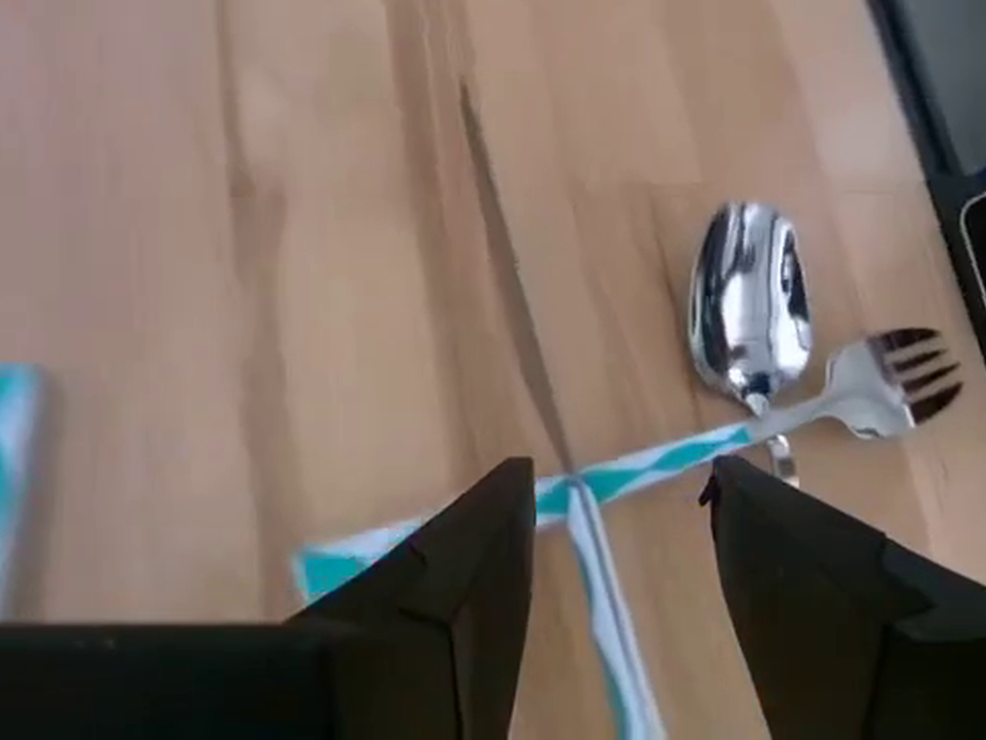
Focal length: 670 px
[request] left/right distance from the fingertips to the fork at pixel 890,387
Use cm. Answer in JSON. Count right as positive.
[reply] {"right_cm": 8.6}
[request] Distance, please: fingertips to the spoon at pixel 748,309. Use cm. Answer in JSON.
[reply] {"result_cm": 9.5}
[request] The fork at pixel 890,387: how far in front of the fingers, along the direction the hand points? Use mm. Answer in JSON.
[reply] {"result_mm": 83}
